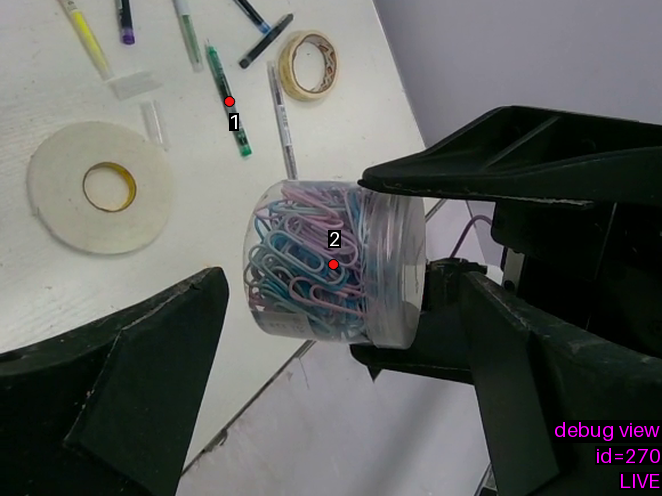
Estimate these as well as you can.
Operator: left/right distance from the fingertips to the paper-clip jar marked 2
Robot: 2 mm to the left.
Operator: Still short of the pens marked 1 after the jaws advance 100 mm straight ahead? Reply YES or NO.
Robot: YES.
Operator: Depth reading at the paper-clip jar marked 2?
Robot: 143 mm.
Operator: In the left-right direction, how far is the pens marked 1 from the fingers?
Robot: 130 mm to the left.
